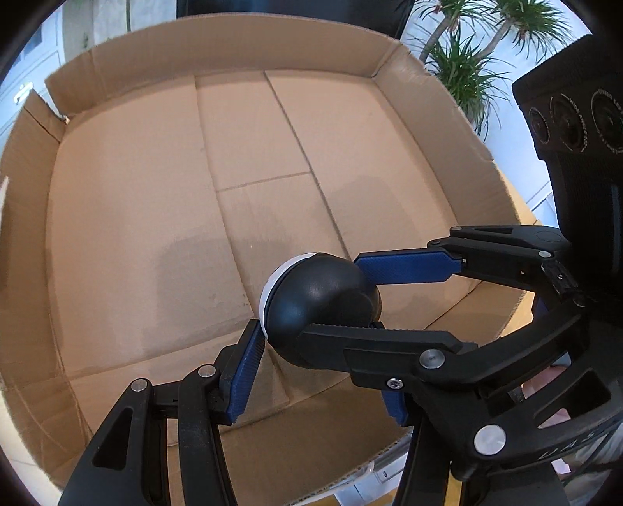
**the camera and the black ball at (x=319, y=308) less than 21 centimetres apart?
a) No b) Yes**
b

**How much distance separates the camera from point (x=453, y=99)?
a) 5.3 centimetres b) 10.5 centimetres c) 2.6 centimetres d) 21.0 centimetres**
d

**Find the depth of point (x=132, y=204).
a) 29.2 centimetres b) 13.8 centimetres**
b

